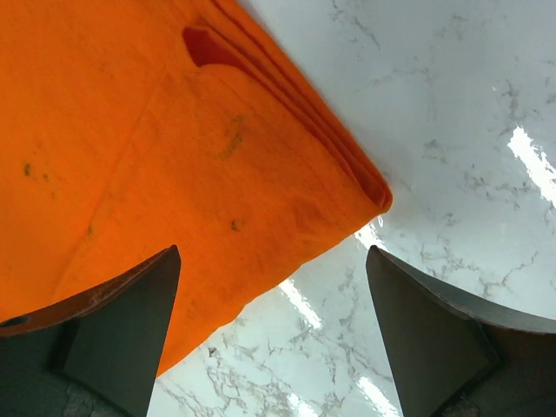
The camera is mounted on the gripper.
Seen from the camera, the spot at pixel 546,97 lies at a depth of 5 inches.
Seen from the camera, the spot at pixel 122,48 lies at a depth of 7 inches.
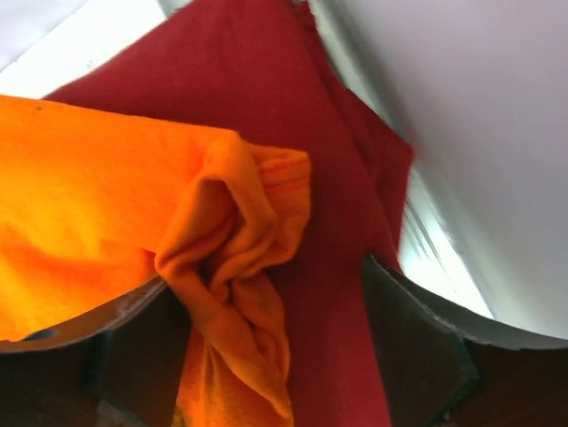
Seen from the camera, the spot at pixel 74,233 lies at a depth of 6 inches.
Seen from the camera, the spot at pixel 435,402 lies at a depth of 3 inches.
